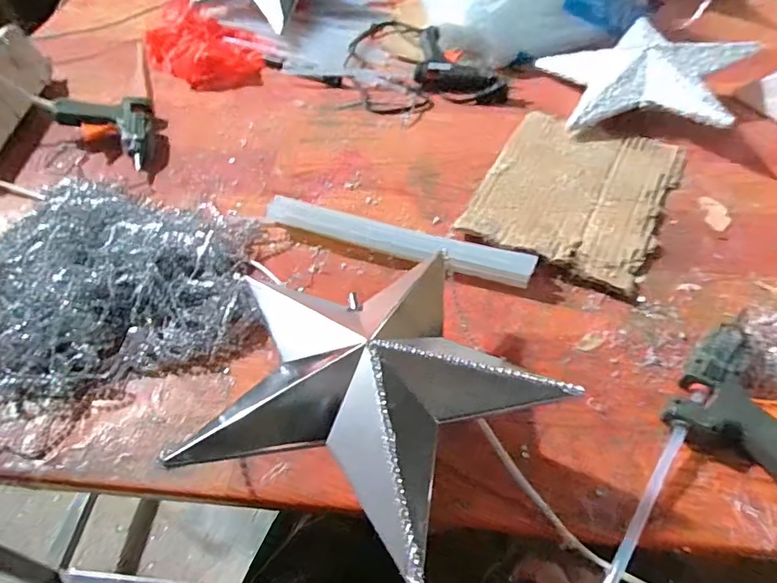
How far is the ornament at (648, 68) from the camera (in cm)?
64.7
